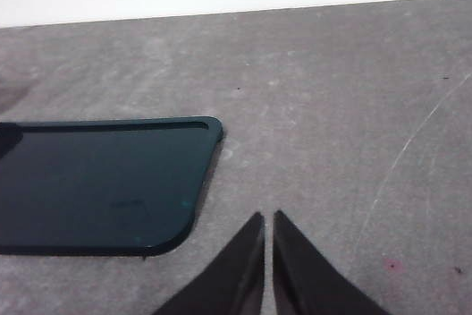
Along the gripper's forward direction, how far do the fingertips have left to the flat dark teal rounded-corner tray located at [89, 183]?
19.3 cm

Lateral shift needed to align the end effector with the flat dark teal rounded-corner tray located at [89, 183]?
Left by 14.7 cm

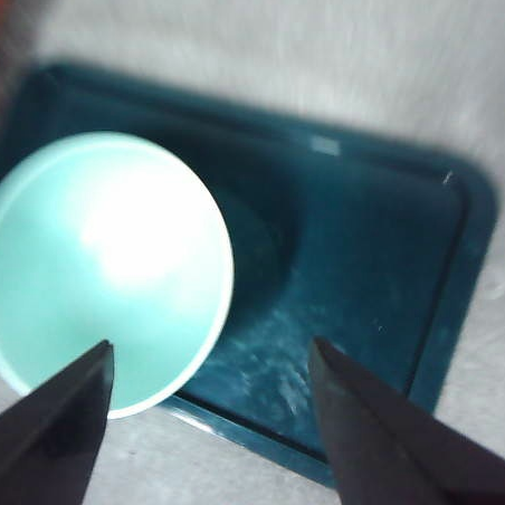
Along the gripper's forward direction, how far do the fingertips have left to the bowl located at [101, 265]?
14.3 cm

Lateral shift needed to align the end effector with the bowl located at [101, 265]?
Left by 5.9 cm

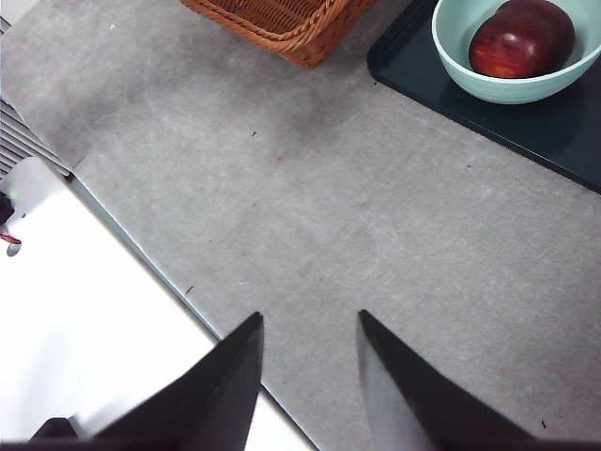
Along the gripper's forward direction, how far do the fingertips have left to the plum located at [521, 39]?
21.1 cm

Lateral shift needed to align the end effector with the plum located at [521, 39]?
Right by 14.5 cm

